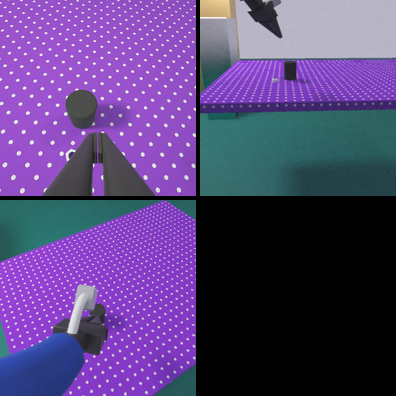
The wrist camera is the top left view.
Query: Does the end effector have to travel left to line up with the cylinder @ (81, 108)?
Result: Yes.
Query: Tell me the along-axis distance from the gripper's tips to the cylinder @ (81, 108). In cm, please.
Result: Approx. 11 cm.
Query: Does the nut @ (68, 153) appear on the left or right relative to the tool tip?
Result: I'm going with left.
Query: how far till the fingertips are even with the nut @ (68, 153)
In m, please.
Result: Still 0.11 m.
